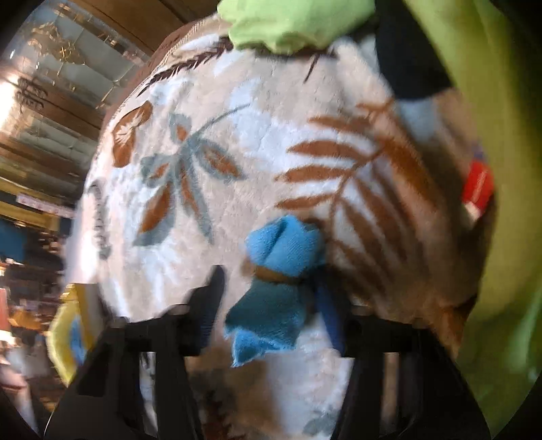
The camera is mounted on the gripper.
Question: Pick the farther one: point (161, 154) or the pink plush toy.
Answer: no pink plush toy in view

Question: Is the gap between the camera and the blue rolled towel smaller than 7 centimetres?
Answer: no

